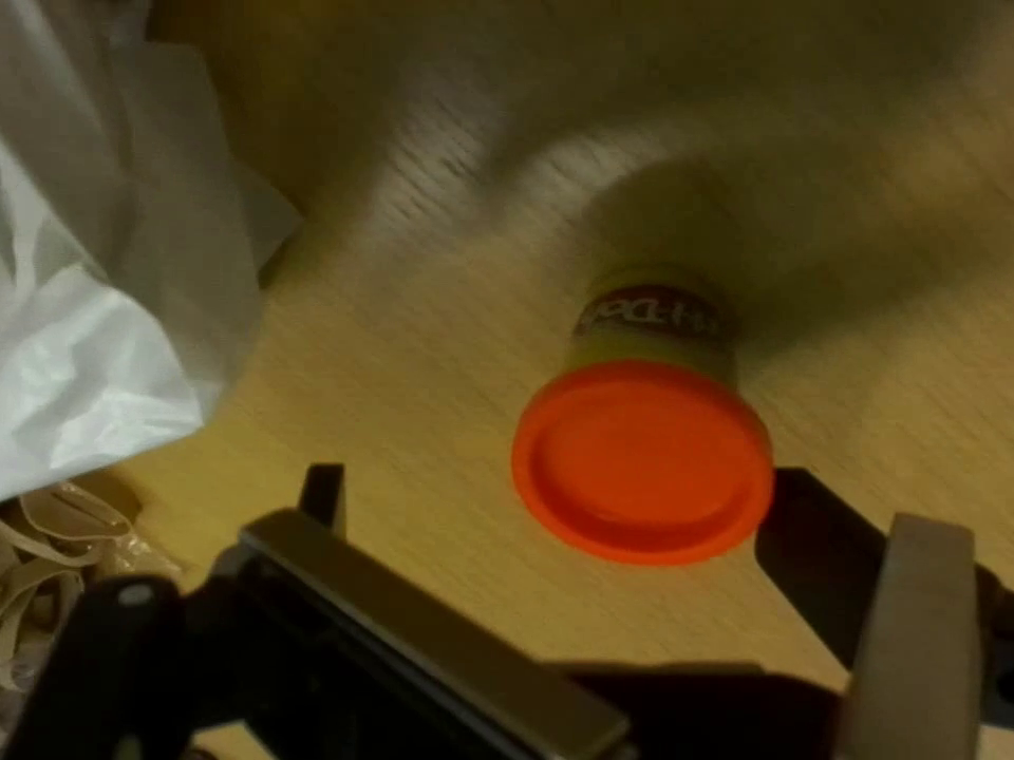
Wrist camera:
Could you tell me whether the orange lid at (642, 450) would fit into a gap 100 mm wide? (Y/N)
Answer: Y.
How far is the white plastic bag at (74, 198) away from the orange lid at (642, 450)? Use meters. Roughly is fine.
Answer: It comes to 0.11 m.
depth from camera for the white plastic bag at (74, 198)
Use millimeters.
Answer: The white plastic bag at (74, 198) sits about 114 mm away.
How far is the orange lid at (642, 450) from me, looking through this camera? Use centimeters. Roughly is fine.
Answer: Close to 15 cm.
